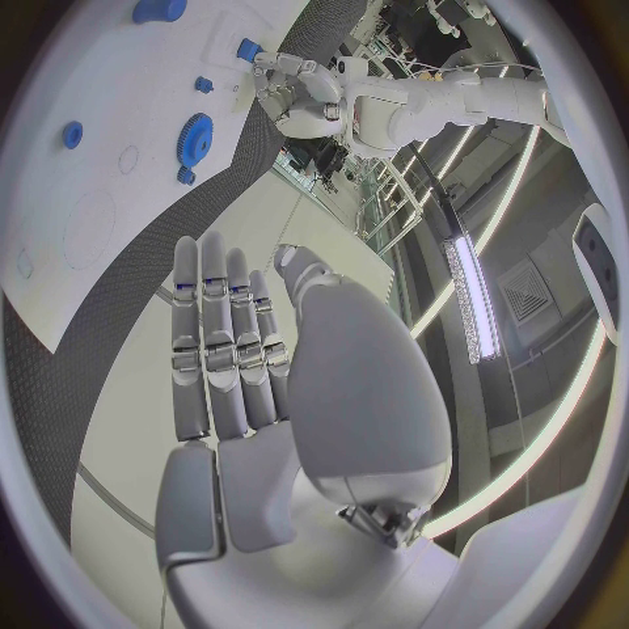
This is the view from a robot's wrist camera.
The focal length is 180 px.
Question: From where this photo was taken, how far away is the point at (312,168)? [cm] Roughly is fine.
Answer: About 170 centimetres.

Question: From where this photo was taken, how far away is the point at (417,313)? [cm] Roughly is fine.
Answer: About 227 centimetres.

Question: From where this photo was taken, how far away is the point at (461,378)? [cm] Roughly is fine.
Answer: About 152 centimetres.

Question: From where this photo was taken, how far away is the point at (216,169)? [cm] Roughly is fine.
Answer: About 26 centimetres.

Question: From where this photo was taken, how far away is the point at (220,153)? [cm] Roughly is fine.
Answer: About 24 centimetres.

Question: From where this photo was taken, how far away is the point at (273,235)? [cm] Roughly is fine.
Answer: About 127 centimetres.

